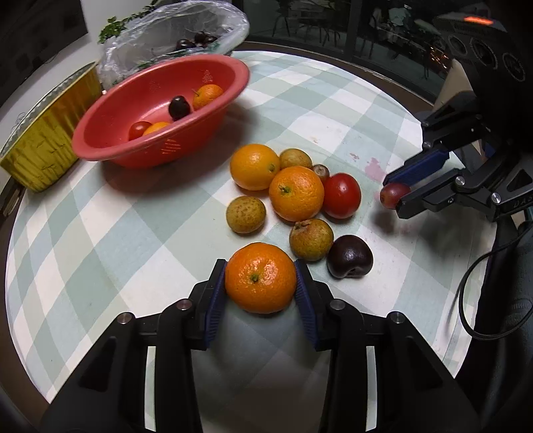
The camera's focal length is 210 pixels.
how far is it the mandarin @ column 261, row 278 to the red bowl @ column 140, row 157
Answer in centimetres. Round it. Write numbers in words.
thirteen centimetres
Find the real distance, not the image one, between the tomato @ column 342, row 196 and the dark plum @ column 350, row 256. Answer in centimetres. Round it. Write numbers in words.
four centimetres
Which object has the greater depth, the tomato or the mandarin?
the tomato
